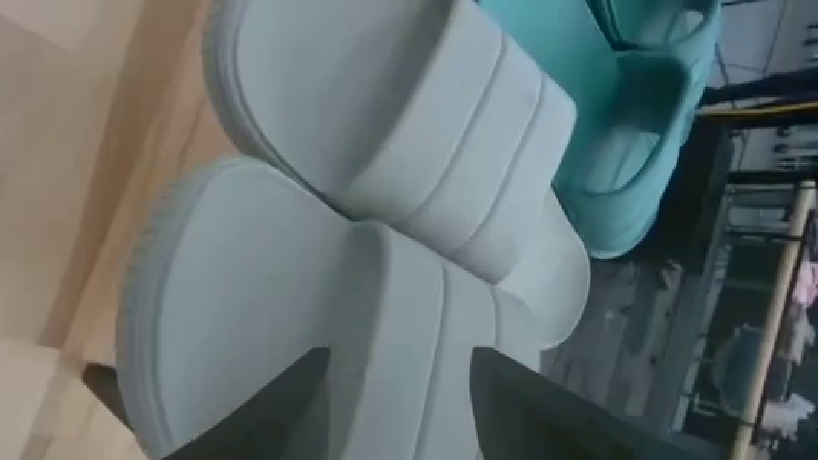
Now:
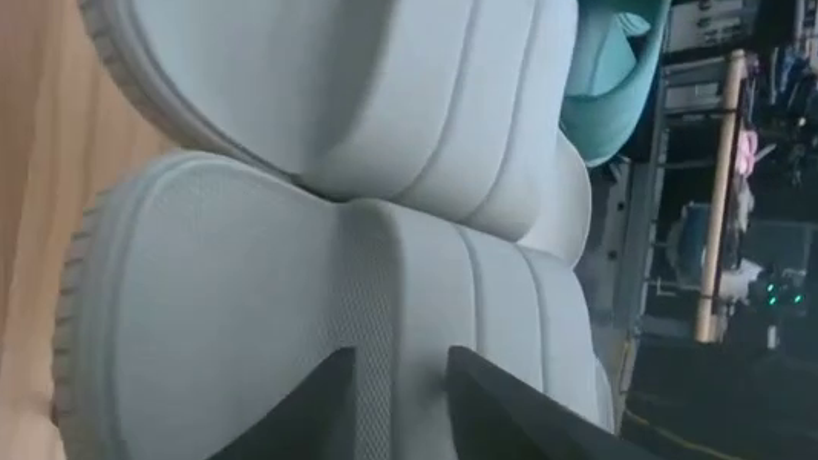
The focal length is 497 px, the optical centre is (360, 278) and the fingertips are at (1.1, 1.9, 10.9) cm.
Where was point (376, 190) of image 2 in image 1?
[382, 216]
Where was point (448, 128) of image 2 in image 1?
[444, 179]
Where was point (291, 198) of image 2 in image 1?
[315, 210]
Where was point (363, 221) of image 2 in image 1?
[365, 238]
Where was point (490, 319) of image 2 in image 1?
[449, 342]
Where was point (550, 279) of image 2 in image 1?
[511, 322]
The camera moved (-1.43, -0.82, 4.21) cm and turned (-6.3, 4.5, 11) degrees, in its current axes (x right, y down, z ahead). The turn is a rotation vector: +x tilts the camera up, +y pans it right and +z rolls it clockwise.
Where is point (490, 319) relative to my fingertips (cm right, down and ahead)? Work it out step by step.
Same point in image 1: (449, 342)
Lens distortion: small
Without the rotation = (449, 342) rotated by (6.3, -4.5, -11) degrees = (414, 273)
Shift in x = 414 - 490 = -76 px
Pixels from centre = 414 - 360 = 54 px
Depth = (focal length · move right - pixels from centre · move ahead) / shift = (497 · (-1.43) - 54 · 4.21) / (-76) = (-710.71 - 227.34) / (-76) = -938.05 / (-76) = 12.3 cm
Right of the camera = (x - centre x) · depth / focal length = (490 - 360) · 12.3 / 497 = 3.2 cm
Down from the camera = (y - centre y) · depth / focal length = (319 - 278) · 12.3 / 497 = 1.0 cm
Offset = (right, down, depth) - fingertips = (3.2, 1.0, 12.3) - (1.1, 1.9, 10.9) = (2.1, -0.9, 1.4) cm
Between the fingers? no
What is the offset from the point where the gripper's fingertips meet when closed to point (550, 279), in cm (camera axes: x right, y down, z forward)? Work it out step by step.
Same point in image 1: (511, 322)
Lens distortion: small
Without the rotation = (511, 322) rotated by (6.3, -4.5, -11) degrees = (470, 242)
Shift in x = 470 - 550 = -80 px
Pixels from centre = 470 - 360 = 110 px
Depth = (focal length · move right - pixels from centre · move ahead) / shift = (497 · (-1.43) - 110 · 4.21) / (-80) = (-710.71 - 463.1) / (-80) = -1173.81 / (-80) = 14.7 cm
Right of the camera = (x - centre x) · depth / focal length = (550 - 360) · 14.7 / 497 = 5.6 cm
Down from the camera = (y - centre y) · depth / focal length = (279 - 278) · 14.7 / 497 = 0.0 cm
Offset = (right, down, depth) - fingertips = (5.6, 0.0, 14.7) - (1.1, 1.9, 10.9) = (4.5, -1.9, 3.8) cm
Between the fingers? no
